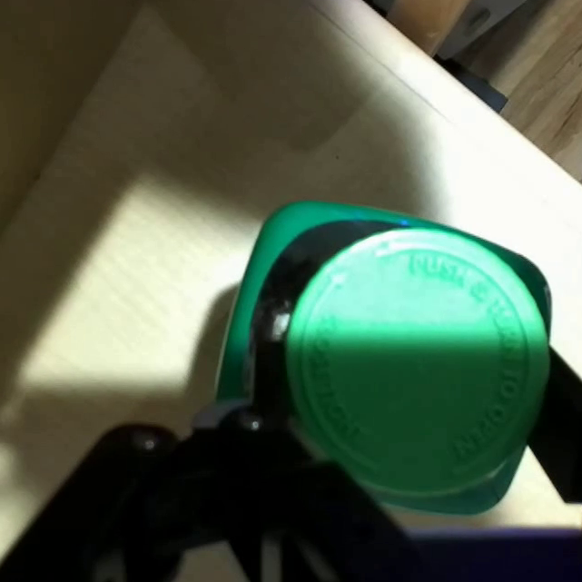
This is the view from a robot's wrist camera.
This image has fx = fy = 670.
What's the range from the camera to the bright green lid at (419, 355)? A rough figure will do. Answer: 5 inches
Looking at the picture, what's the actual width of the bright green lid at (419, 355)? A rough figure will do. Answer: 2 inches
